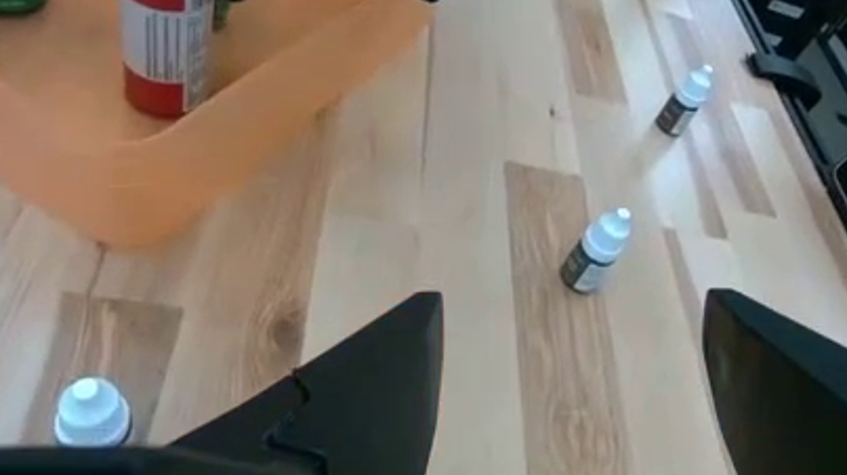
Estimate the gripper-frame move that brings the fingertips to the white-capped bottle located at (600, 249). 2.6 centimeters right, then 6.7 centimeters down, then 18.6 centimeters forward.
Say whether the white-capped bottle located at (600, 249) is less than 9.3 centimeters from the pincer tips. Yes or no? No.
